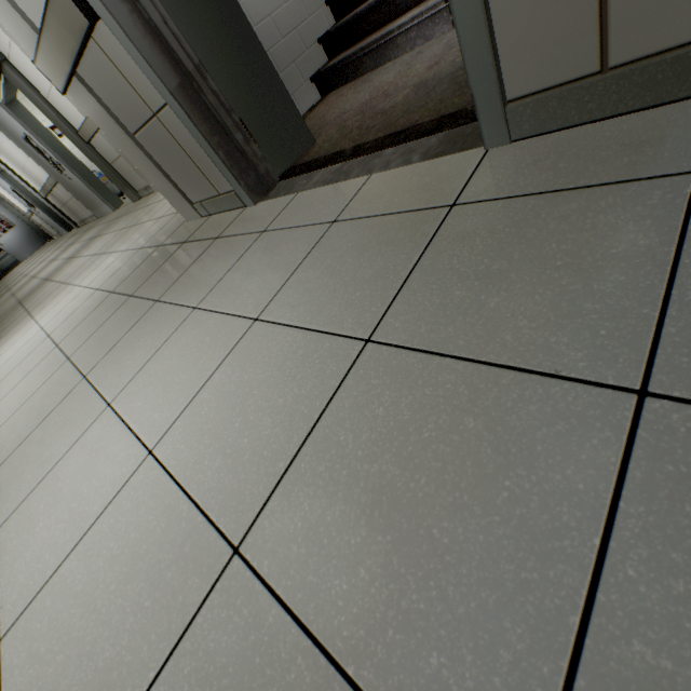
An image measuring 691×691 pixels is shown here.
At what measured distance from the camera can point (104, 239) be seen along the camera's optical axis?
16.5 ft

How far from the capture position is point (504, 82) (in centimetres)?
95

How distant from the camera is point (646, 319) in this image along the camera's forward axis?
20.9 inches

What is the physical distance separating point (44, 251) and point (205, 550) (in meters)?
15.9

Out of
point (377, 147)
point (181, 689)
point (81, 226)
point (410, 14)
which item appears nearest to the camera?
point (181, 689)

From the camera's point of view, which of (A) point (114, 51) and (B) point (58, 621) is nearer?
(B) point (58, 621)

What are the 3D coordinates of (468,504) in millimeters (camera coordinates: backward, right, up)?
(-496, 176, -229)

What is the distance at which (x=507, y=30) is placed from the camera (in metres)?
0.86

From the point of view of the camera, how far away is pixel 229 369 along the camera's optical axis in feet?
3.45

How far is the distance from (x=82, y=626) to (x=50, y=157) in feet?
29.9

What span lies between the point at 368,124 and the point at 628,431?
199cm

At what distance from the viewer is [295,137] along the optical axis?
214cm

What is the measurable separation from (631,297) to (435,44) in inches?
101

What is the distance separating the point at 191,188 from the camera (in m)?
2.34

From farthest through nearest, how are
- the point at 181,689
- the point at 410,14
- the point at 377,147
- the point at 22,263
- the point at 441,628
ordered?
the point at 22,263
the point at 410,14
the point at 377,147
the point at 181,689
the point at 441,628

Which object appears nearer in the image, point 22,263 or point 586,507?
point 586,507

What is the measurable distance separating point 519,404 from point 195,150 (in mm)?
2173

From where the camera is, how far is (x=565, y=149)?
0.89 meters

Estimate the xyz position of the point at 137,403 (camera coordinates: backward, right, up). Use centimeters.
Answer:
(-122, -73, -20)

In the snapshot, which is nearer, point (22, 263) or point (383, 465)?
point (383, 465)

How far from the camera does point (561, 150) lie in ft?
2.95

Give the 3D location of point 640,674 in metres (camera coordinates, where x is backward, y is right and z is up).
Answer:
(-0.33, 0.28, -0.32)

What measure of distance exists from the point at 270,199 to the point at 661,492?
203 centimetres
